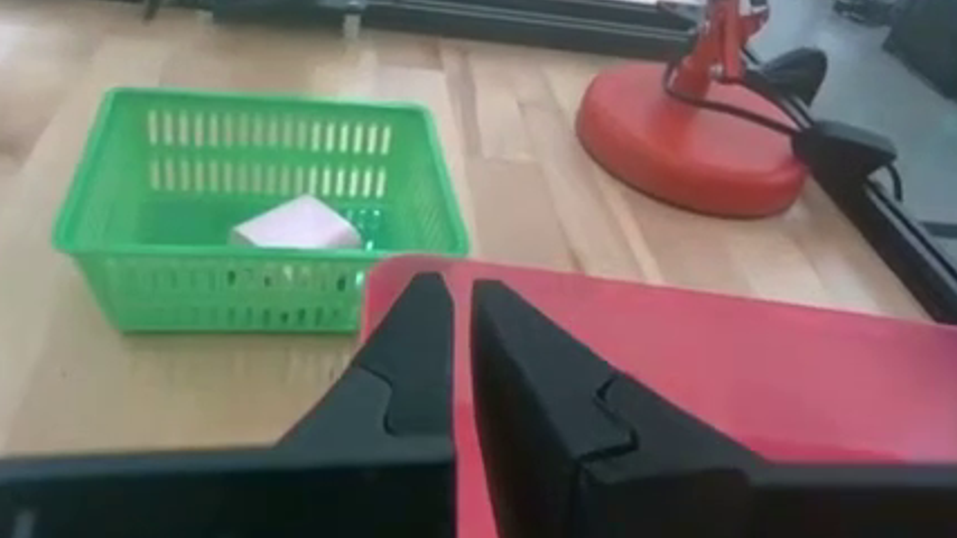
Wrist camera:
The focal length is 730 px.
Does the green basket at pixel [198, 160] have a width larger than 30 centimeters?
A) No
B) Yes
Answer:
A
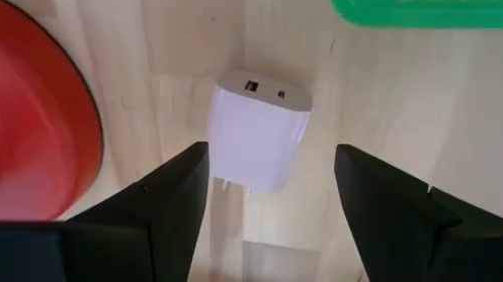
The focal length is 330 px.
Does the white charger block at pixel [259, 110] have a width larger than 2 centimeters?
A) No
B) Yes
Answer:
B
